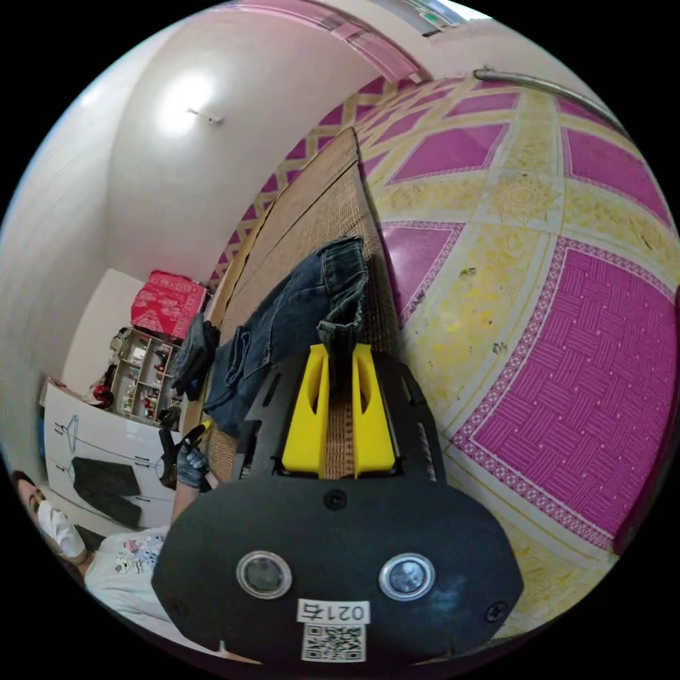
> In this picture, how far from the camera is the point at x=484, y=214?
154 millimeters or so.
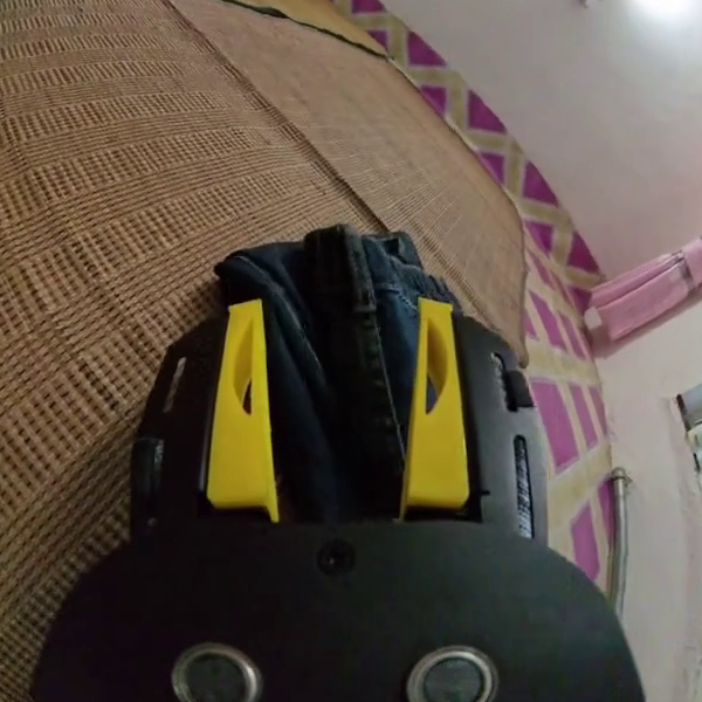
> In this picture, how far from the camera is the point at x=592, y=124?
1097 millimeters or so.
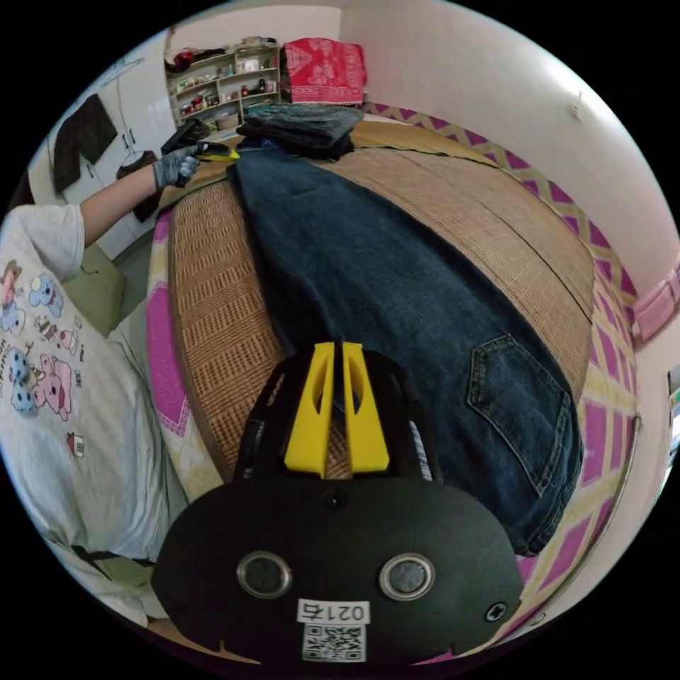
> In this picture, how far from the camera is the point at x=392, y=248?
319 millimeters or so.
